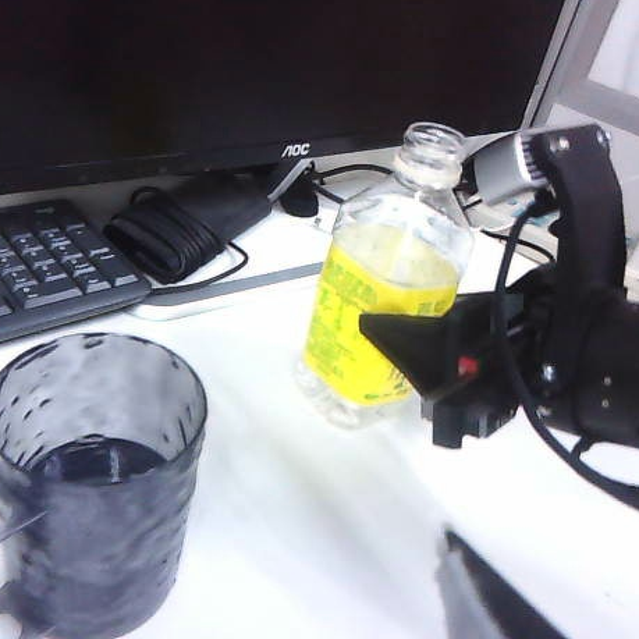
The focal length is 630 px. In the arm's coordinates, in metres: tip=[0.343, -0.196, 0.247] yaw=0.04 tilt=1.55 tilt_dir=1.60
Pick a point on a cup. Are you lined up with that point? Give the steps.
Cup: pixel (95, 416)
Going straight down, the gripper lands: below the picture
Error right in the picture ≈ -0.048 m
Error up in the picture ≈ 0.146 m
Picture right, in the arm's axes = (cos(yaw), sin(yaw)) = (cos(0.04), sin(0.04)) = (0.999, 0.040)
Picture up, in the arm's axes = (-sin(yaw), cos(yaw)) = (-0.040, 0.999)
Move = error right × picture right + error up × picture up = -0.048 × (0.999, 0.040) + 0.146 × (-0.040, 0.999) = (-0.054, 0.144) m
Goal = tip + move = (0.343, -0.196) + (-0.054, 0.144) = (0.289, -0.052) m
Length of the move = √((-0.054)² + 0.144²) = 0.154 m
Lined up (within 0.02 m)? 0.154 ≥ 0.02, so no
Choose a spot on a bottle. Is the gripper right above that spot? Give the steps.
Bottle: pixel (398, 256)
Going straight down, the gripper lands: below the picture
Error right in the picture ≈ 0.080 m
Error up in the picture ≈ 0.207 m
Picture right, in the arm's axes = (cos(yaw), sin(yaw)) = (cos(0.04), sin(0.04)) = (0.999, 0.040)
Picture up, in the arm's axes = (-sin(yaw), cos(yaw)) = (-0.040, 0.999)
Move = error right × picture right + error up × picture up = 0.080 × (0.999, 0.040) + 0.207 × (-0.040, 0.999) = (0.072, 0.210) m
Goal = tip + move = (0.343, -0.196) + (0.072, 0.210) = (0.415, 0.014) m
Length of the move = √(0.072² + 0.210²) = 0.222 m
Lined up (within 0.02 m)? 0.222 ≥ 0.02, so no
